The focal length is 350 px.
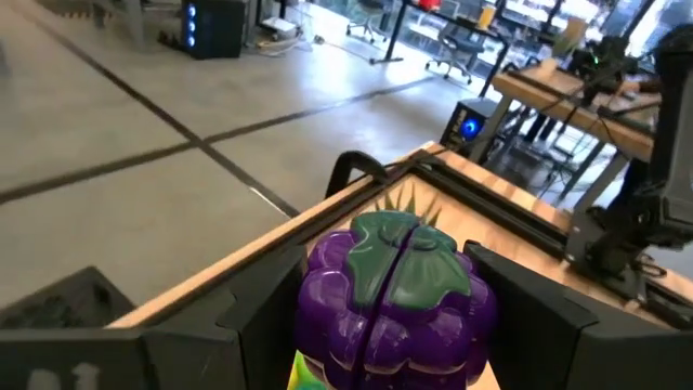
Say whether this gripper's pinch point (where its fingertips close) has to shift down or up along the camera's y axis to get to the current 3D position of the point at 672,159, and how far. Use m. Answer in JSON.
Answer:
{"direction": "up", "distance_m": 0.075}

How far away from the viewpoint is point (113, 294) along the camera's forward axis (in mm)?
631

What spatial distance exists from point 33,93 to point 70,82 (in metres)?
0.266

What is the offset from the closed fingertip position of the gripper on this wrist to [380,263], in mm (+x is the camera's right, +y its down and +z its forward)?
(-3, -5, -33)

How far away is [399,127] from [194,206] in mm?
2024

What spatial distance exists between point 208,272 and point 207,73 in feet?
10.296

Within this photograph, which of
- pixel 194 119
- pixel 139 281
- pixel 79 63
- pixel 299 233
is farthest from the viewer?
pixel 79 63

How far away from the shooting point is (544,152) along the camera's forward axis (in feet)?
9.848

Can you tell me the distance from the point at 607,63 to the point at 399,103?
83.53 inches

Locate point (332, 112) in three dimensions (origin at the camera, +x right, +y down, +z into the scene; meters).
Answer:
(-0.147, -0.756, 3.064)

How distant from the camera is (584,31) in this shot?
2.729m

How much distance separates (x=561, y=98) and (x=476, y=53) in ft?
10.155

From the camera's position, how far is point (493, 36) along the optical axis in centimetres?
385.4

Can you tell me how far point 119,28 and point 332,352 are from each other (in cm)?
432.0

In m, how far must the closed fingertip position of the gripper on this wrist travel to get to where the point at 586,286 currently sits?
0.587

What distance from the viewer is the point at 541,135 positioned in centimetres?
319.2

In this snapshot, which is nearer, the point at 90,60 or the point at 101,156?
the point at 101,156

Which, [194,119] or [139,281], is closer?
[139,281]

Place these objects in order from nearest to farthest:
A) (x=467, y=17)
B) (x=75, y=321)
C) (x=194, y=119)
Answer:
(x=75, y=321) < (x=194, y=119) < (x=467, y=17)

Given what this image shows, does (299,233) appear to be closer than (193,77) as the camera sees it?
Yes

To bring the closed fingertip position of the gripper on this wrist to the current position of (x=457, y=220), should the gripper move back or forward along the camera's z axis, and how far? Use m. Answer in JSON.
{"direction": "forward", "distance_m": 0.498}

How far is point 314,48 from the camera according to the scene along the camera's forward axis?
4.484 m

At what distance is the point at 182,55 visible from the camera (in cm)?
323.6

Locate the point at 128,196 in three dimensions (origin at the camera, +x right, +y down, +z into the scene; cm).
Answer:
(-104.2, -1.1, 163.7)

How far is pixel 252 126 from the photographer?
2.506m

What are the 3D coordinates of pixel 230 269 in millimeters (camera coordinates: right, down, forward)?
(-129, 76, 378)

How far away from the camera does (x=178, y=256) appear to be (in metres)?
1.436
